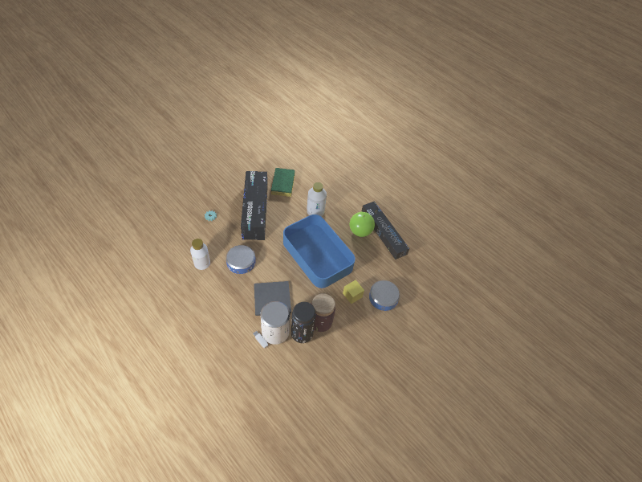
How far off is the jar at pixel (323,312) from whoever took this picture? [feet] A rough figure will do. ~4 ft
What's the camera's distance to the box at pixel (254,206)? [feet] A rough figure will do. ~5 ft
Is the surface at (375,292) less than 10 ft away from where the picture was taken? Yes
The surface at (504,198) is it farther from camera than the surface at (347,379)? Yes
Say which is nearer to the lens: the surface at (485,463) or the can at pixel (241,259). The surface at (485,463)
